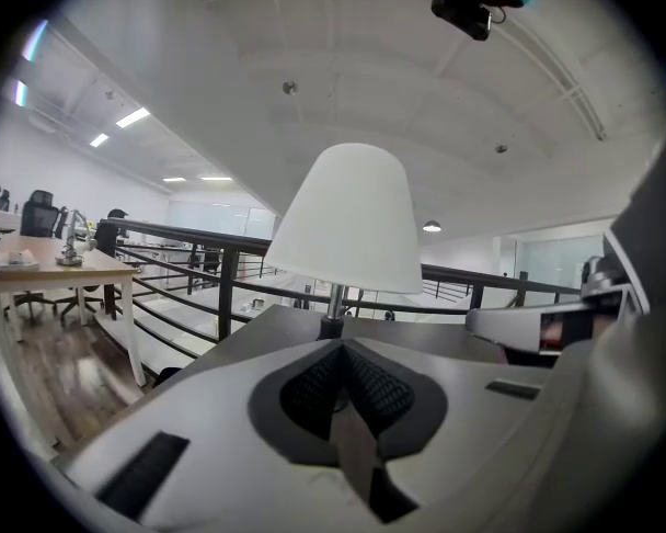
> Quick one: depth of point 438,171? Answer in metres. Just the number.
3.21
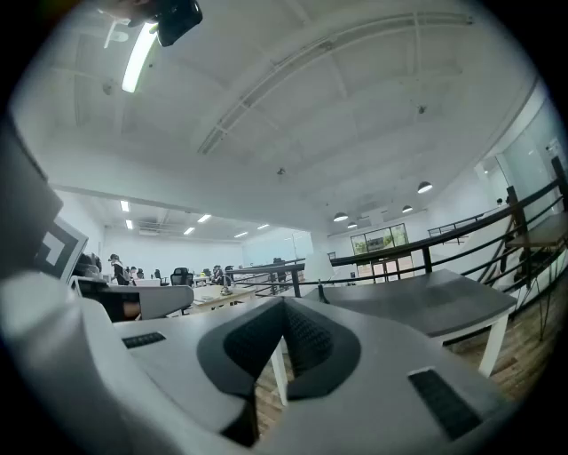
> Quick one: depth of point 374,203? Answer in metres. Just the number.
6.18
